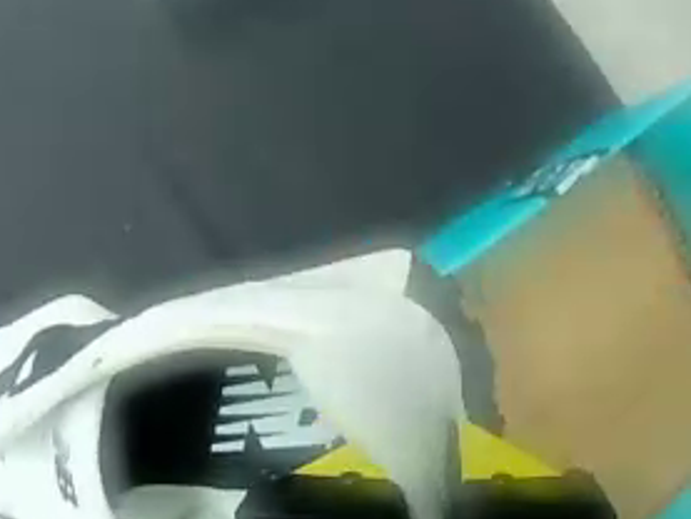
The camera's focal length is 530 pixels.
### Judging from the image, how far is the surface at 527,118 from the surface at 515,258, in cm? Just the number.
12.6

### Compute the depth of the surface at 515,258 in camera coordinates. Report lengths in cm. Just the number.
42.9

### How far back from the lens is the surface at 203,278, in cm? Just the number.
41.7

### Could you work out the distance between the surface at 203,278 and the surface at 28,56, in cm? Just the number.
26.9

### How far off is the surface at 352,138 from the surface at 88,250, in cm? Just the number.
24.2

